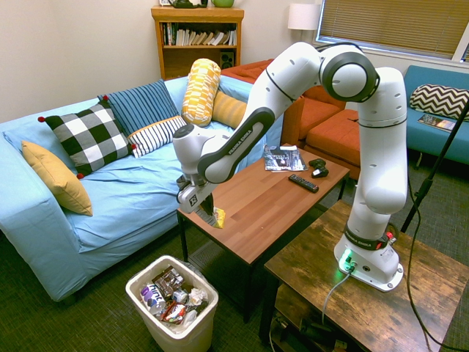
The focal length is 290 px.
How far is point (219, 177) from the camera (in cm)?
77.0
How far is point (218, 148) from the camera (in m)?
0.761
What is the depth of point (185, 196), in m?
0.881
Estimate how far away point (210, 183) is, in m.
0.967
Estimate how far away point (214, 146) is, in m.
0.787
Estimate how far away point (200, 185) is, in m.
0.917
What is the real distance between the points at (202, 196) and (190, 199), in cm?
5.8
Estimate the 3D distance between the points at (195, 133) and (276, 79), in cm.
26.8
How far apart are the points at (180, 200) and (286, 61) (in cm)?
49.4
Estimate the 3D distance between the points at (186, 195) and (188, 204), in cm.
3.4
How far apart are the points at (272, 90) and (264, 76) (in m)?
0.043
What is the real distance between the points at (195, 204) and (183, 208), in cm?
4.2
